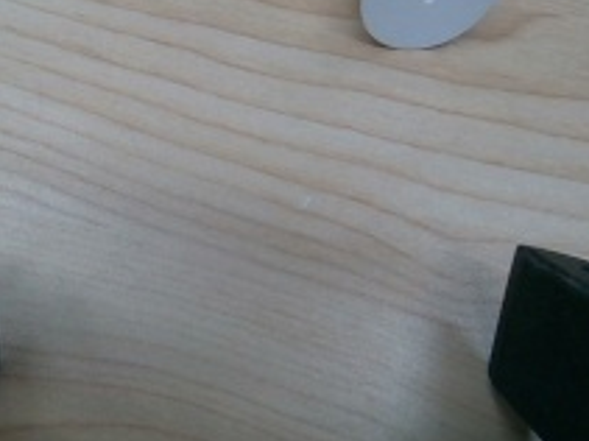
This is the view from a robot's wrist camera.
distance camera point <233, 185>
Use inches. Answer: 4.6
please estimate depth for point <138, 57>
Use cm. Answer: 13.0
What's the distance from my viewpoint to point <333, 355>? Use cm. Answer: 10.3
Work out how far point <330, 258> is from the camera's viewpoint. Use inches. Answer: 4.4
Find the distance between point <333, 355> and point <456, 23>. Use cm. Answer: 7.7
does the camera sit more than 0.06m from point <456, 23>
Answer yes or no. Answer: Yes.
